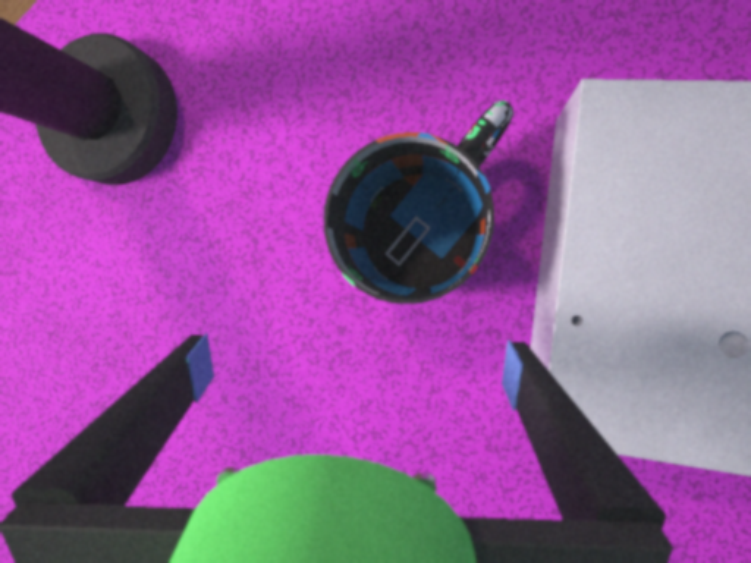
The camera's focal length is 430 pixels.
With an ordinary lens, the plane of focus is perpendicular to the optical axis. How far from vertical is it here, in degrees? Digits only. 79
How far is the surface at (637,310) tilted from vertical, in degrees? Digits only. 90
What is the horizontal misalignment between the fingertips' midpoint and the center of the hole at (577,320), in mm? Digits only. 85
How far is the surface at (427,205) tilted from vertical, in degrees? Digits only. 90
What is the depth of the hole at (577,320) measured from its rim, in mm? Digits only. 7
